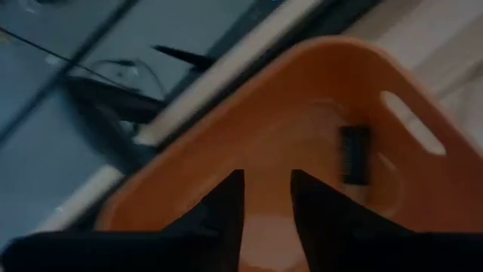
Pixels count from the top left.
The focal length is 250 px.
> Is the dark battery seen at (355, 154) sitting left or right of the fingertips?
right
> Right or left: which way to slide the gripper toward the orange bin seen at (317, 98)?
right
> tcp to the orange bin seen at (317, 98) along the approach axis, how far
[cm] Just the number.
4
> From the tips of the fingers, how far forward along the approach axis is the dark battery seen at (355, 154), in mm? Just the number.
25
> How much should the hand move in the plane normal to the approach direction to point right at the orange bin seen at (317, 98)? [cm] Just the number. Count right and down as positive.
3, -3
